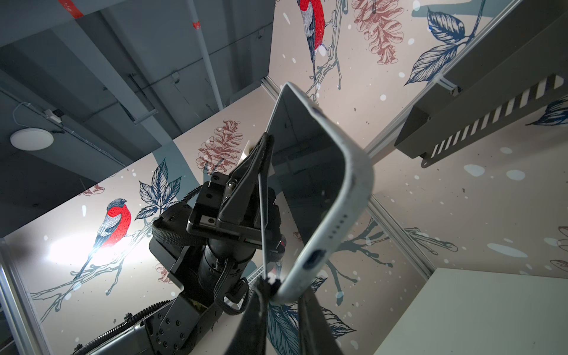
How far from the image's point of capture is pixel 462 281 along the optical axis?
1.779 feet

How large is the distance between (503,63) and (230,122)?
2.567 feet

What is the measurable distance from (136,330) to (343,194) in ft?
0.99

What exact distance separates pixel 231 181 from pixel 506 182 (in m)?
0.53

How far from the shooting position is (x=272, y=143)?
178 millimetres

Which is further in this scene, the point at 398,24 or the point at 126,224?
the point at 126,224

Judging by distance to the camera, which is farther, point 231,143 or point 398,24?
point 231,143

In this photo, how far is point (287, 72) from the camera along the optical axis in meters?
0.78

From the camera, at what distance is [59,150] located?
204.9 cm

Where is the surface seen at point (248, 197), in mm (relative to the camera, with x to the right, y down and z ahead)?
(-32, 19, 181)

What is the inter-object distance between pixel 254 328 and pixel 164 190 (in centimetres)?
77.9

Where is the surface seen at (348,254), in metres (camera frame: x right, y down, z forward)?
(0.232, 0.268, 0.711)

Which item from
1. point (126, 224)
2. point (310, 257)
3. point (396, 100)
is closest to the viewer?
point (310, 257)

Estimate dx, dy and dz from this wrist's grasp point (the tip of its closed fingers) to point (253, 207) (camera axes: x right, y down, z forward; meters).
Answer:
(-0.029, -0.020, 0.103)

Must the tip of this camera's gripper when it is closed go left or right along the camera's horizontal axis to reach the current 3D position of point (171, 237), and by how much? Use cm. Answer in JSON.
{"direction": "left", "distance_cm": 13.0}

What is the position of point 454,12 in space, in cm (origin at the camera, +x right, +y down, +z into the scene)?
(28.6, -25.3, 33.2)

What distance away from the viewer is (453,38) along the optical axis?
35.0 centimetres

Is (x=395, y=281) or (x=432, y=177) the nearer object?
(x=432, y=177)

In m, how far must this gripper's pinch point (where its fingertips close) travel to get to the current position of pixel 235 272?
0.15

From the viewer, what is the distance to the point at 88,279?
2.008 feet

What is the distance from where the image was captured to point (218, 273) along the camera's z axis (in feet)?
0.74

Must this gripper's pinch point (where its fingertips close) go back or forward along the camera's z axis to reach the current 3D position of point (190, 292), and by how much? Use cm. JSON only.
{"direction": "forward", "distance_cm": 14.5}

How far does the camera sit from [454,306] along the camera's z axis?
496 mm

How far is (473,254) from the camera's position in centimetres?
53.7

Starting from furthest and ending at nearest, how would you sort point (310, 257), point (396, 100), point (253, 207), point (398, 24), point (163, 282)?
1. point (163, 282)
2. point (396, 100)
3. point (398, 24)
4. point (253, 207)
5. point (310, 257)

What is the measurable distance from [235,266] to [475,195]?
551mm

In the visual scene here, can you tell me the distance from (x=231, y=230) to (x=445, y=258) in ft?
2.41
